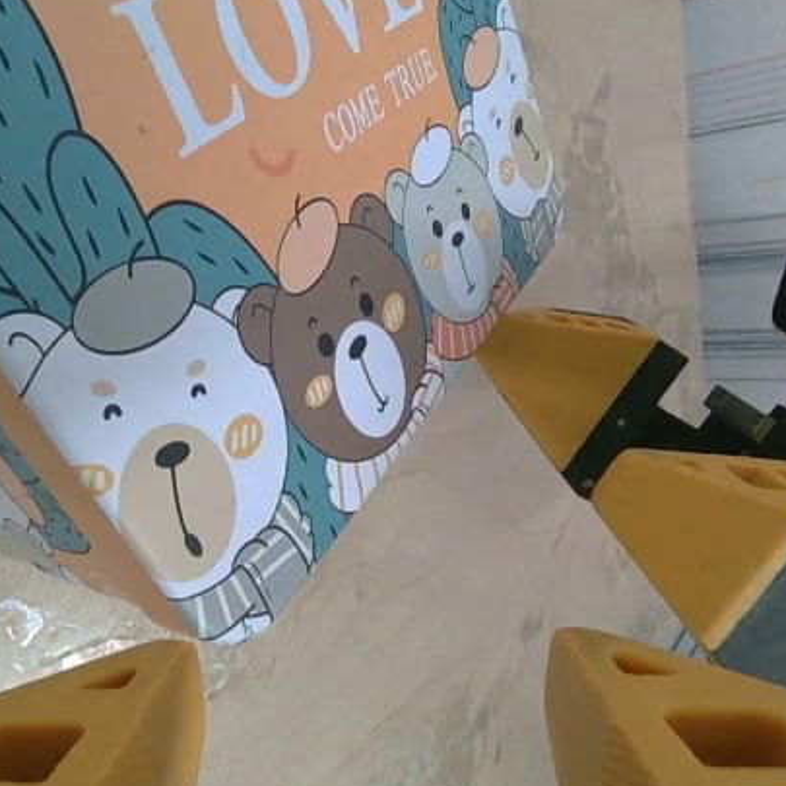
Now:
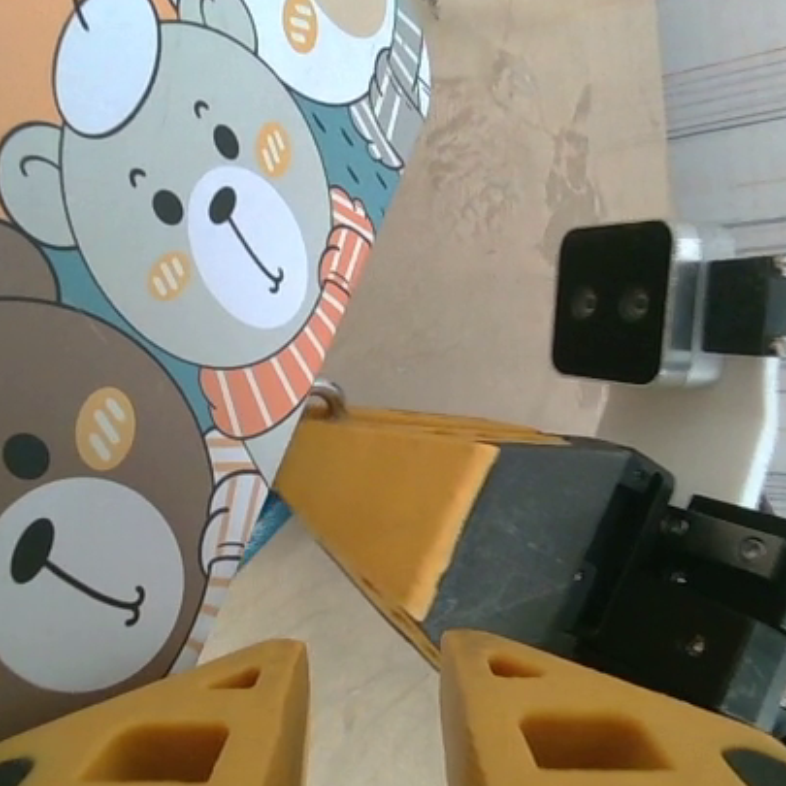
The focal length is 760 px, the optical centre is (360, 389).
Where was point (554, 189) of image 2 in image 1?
[570, 164]
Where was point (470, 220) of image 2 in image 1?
hidden
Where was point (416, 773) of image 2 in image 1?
[420, 657]
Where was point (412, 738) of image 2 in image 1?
[417, 625]
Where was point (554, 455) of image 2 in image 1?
moved
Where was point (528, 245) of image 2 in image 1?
hidden
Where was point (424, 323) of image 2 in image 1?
hidden
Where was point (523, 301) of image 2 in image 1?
hidden
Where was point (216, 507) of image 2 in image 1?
moved
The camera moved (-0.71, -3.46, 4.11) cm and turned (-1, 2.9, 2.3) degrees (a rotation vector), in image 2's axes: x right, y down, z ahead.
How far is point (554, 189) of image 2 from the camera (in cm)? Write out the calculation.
In image 1: (570, 164)
Lens distortion: small
Without the rotation = (570, 164) rotated by (1, -2.9, -2.3) degrees = (521, 145)
Parallax in y = 145 - 189 = -44 px
Pixels from centre = 145 - 389 = -244 px
Depth = (focal length · move down - pixels from centre · move ahead) / parallax = (760 · (-3.46) - (-244) · 4.11) / (-44) = (-2629.6 - (-1002.84)) / (-44) = -1626.76 / (-44) = 37.0 cm
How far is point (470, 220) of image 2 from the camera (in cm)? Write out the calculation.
In image 1: hidden, so can't triangulate
Depth ≈ 30.3 cm
